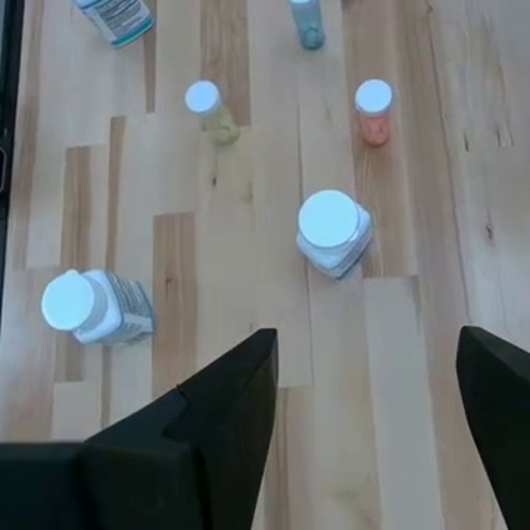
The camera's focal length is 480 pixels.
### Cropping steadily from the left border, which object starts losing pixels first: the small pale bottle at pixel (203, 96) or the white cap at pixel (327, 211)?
the small pale bottle

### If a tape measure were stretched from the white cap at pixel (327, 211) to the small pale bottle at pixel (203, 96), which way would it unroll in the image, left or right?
left

